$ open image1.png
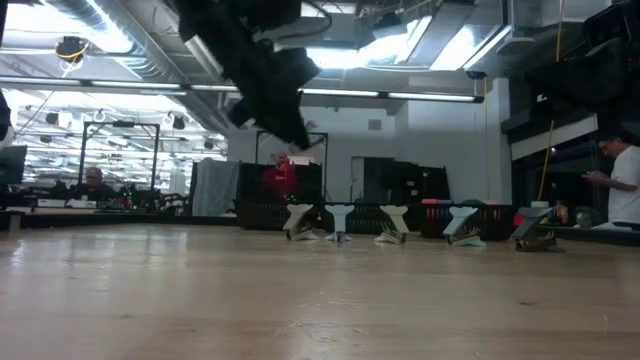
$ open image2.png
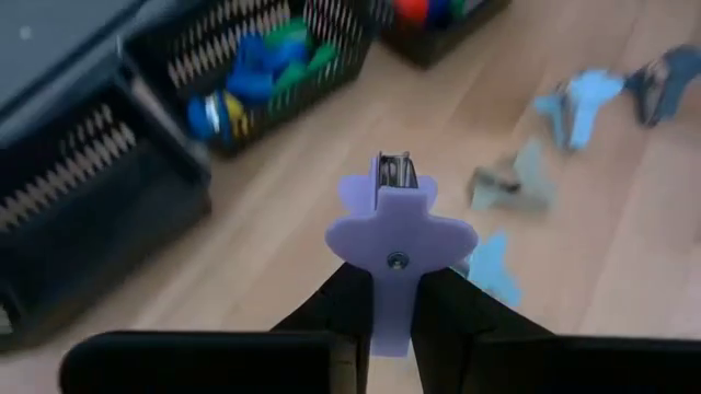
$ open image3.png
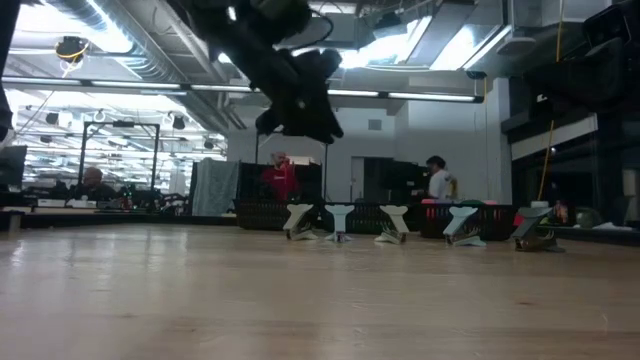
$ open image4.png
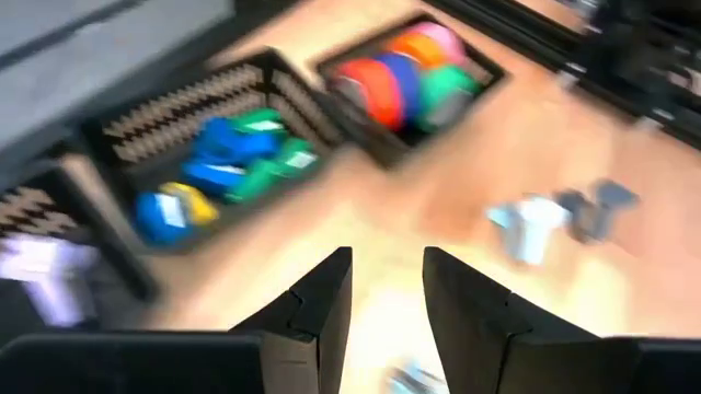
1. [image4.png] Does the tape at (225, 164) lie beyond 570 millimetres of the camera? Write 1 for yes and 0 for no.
0
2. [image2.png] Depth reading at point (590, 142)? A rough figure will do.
Depth: 272 millimetres.
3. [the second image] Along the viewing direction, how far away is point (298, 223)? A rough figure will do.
246 millimetres.
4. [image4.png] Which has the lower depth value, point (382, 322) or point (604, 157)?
The closer one is point (382, 322).
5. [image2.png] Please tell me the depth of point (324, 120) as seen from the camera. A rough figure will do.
Roughly 280 millimetres from the viewpoint.
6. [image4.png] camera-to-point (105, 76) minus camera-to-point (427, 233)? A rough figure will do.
That's about 1033 millimetres.
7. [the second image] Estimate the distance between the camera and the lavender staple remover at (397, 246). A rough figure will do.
The lavender staple remover at (397, 246) sits about 83 millimetres away.
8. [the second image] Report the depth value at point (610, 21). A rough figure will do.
325 millimetres, roughly.
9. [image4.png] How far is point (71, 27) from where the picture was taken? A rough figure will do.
1394 millimetres.
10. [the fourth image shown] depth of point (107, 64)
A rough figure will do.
1349 millimetres.
